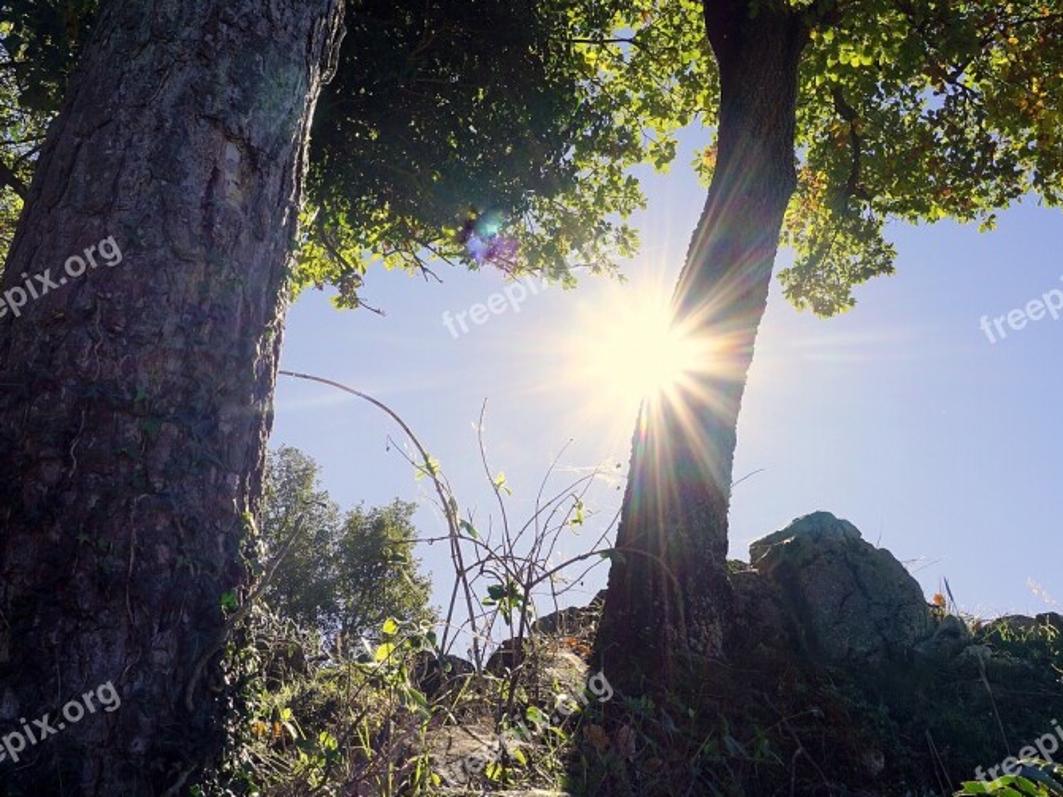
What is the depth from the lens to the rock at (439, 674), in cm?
376.2
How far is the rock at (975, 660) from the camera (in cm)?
625.8
